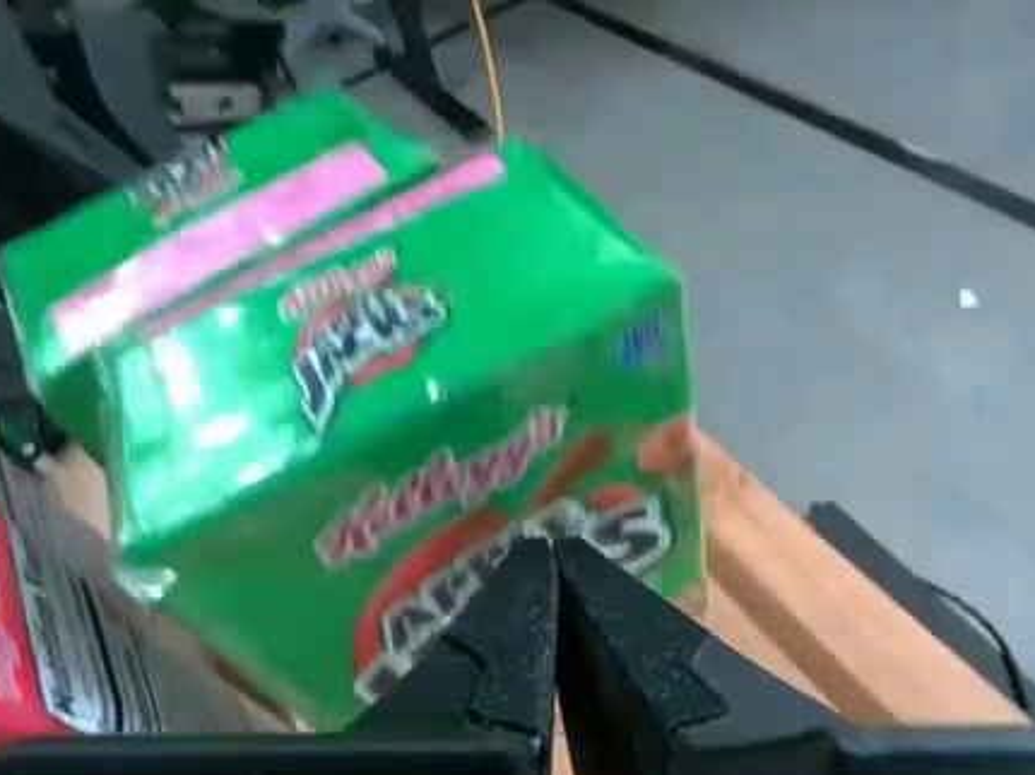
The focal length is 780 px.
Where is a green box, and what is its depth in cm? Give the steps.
Position in the image: (316, 160)
Opposite edges: (27, 374), (344, 97)
Apparent size = sqrt((344 - 27)^2 + (374 - 97)^2) = 421 px
Physical size ≈ 6.7 cm
Distance from the camera = focal length * physical size / apparent size = 780 * 6.7 / 421 = 12.4 cm
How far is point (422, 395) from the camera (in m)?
0.09
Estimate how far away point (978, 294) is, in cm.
152.6
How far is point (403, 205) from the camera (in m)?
0.11
